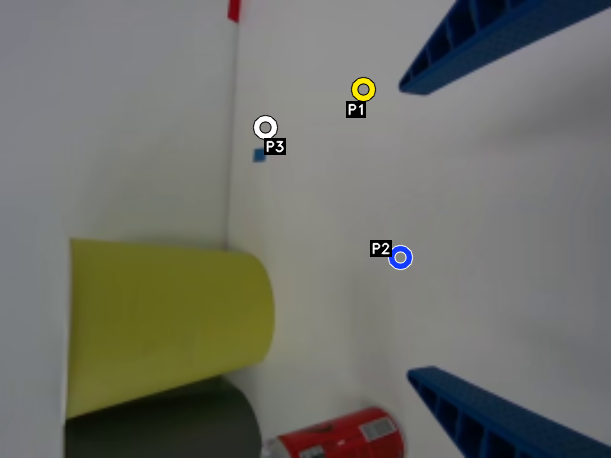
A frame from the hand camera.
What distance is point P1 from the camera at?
I'd estimate 35.0 cm.

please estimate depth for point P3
Maybe 51.8 cm.

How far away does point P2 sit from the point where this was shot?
Estimated at 30.6 cm.

